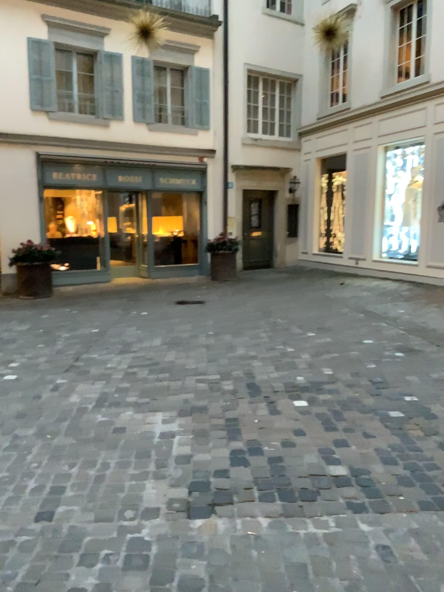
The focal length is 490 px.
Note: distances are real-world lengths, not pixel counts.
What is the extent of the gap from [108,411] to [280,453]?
126 cm

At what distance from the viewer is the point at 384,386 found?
3.84m

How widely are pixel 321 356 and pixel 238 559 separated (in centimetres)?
285

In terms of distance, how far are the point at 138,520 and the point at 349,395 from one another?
6.52 feet

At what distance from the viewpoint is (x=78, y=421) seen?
10.7ft

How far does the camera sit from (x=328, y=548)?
2.03 meters

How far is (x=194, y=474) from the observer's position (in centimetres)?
262

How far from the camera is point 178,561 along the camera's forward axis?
1.95m

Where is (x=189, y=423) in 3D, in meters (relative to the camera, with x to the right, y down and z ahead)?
(-0.21, 0.88, 3.24)

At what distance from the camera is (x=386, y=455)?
9.18 feet

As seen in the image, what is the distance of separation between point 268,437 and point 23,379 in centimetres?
223

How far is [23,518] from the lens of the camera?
7.39ft

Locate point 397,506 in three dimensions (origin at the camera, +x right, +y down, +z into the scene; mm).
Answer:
(834, 1024, 2332)

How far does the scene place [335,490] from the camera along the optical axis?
8.07 ft

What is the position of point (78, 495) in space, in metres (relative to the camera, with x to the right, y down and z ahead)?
(-0.70, 1.01, 2.42)

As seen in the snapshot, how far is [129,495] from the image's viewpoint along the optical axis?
2.42m
